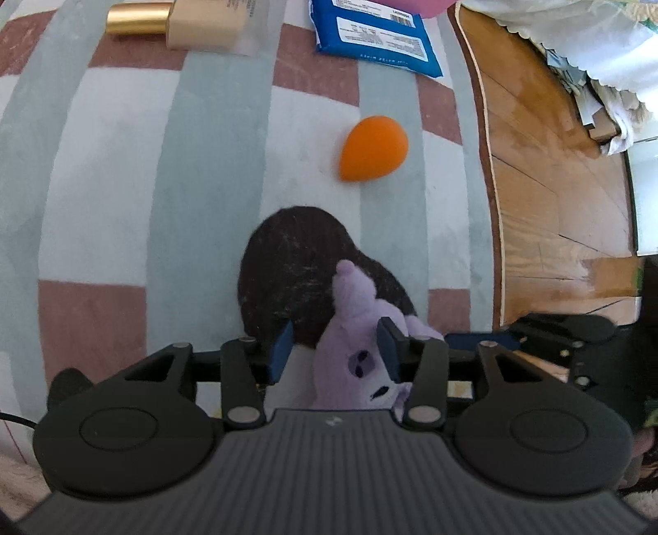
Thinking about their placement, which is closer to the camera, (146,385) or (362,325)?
(146,385)

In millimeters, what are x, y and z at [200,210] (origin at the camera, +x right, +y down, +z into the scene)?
(-70, -23, 152)

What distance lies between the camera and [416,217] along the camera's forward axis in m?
0.220

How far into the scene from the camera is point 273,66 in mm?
177

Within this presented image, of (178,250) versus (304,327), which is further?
(304,327)

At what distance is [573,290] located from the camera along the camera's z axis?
386mm

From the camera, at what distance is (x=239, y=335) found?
0.156m

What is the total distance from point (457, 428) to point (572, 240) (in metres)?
0.514

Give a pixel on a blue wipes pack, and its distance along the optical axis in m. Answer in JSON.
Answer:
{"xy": [374, 37], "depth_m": 0.200}

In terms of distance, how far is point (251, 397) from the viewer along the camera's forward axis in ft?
0.215

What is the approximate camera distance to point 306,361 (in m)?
0.172

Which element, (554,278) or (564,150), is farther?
(564,150)

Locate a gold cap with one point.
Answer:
(140, 19)

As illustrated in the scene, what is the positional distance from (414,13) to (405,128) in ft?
0.469

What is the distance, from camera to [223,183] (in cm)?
15.9

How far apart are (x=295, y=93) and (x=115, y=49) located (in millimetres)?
131

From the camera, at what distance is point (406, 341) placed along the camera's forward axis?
10.9 centimetres

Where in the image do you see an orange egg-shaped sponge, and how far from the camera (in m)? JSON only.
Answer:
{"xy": [372, 148], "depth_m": 0.170}

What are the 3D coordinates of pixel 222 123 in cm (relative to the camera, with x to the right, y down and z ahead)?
(-6.4, -7.6, 16.0)

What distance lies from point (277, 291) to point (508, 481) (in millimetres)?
147

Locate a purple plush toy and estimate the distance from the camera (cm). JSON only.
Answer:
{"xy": [362, 329], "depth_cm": 14.3}
